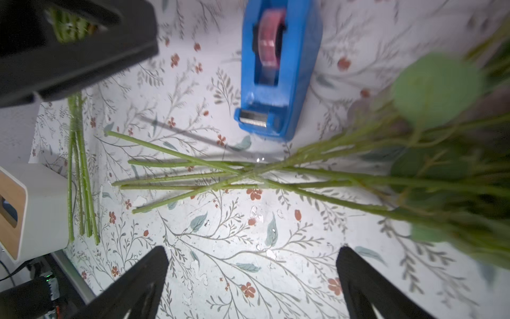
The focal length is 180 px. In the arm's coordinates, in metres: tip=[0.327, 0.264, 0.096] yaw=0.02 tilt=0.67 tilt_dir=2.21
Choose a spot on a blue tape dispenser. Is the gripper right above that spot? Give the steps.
Blue tape dispenser: at (282, 24)
Spot straight below the gripper: (291, 218)
Error right in the image ≈ 0.006 m, after correcting for the viewing angle (in raw pixels, the point is left of the landing spot)
Error up in the image ≈ 0.146 m
Image right, in the arm's axes = (cos(yaw), sin(yaw)) = (cos(0.02), sin(0.02)) = (1.000, 0.020)
Image up, in the arm's axes = (-sin(yaw), cos(yaw)) = (-0.020, 1.000)
Move = error right * image right + error up * image up = 0.006 * (1.000, 0.020) + 0.146 * (-0.020, 1.000) = (0.003, 0.146) m
Goal = tip + move = (0.327, 0.264) + (0.003, 0.146) = (0.330, 0.410) m
Distance to move = sqrt(0.003^2 + 0.146^2) = 0.146 m
Lined up (within 0.02 m)? 0.146 >= 0.02, so no
